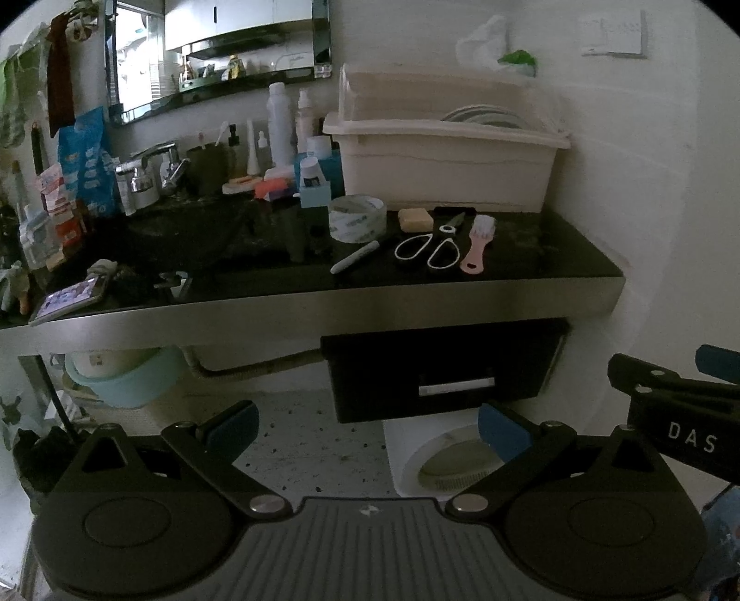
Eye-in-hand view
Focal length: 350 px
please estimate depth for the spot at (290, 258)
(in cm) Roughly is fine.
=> 43 centimetres
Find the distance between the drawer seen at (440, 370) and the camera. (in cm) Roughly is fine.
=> 57 centimetres
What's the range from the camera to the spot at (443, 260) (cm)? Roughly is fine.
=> 41 centimetres
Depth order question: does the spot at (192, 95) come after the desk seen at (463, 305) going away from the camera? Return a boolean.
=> true
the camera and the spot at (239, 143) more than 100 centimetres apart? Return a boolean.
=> false
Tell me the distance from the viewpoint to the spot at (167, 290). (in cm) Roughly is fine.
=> 39 centimetres
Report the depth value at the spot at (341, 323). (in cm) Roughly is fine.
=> 41 centimetres
